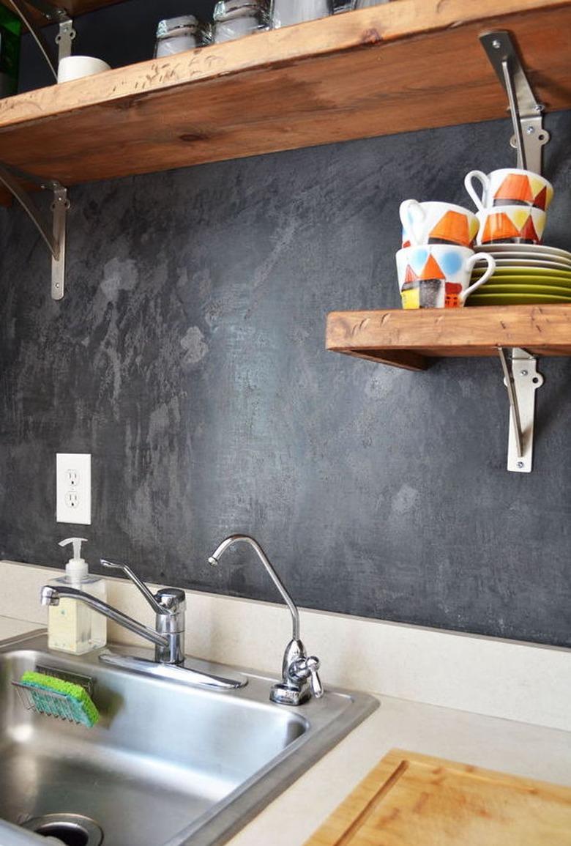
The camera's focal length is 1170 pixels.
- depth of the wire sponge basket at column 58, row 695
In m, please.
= 1.667
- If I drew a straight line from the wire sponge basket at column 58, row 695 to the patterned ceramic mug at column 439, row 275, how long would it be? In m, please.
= 0.814
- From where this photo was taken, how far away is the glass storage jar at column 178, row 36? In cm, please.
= 159.7
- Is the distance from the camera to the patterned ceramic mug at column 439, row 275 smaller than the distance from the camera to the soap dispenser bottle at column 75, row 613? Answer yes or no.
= yes
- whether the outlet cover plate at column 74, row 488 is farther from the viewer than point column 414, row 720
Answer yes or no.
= yes
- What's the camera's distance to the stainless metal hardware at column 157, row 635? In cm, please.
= 169.3
